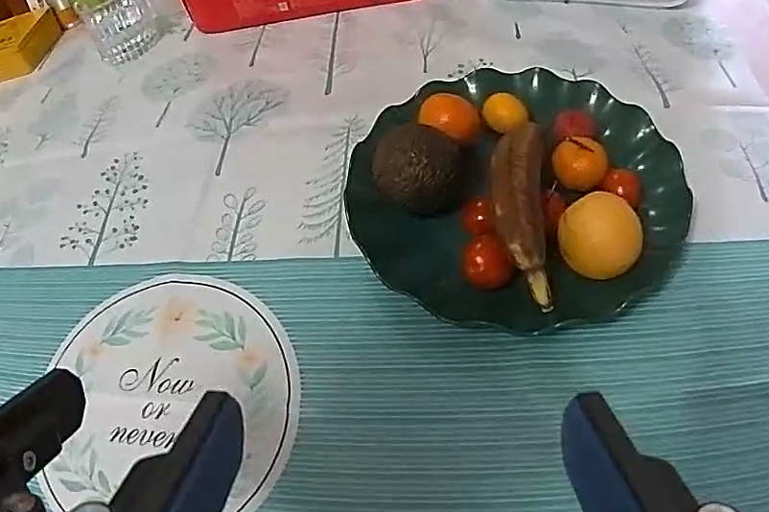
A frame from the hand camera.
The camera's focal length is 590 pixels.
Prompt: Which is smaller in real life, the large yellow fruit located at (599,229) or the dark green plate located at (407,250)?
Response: the large yellow fruit

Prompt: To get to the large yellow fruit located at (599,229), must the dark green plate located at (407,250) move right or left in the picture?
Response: right

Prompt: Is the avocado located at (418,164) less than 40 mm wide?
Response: no

